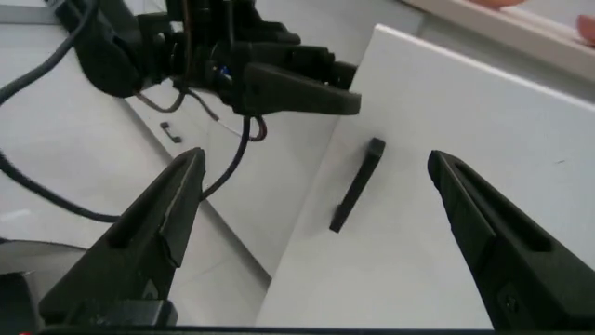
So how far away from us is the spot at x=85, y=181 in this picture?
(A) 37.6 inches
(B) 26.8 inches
(A) 37.6 inches
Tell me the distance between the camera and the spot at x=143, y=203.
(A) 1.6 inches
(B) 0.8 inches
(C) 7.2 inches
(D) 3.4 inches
(D) 3.4 inches
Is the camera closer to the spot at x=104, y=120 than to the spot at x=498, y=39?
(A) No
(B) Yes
(A) No
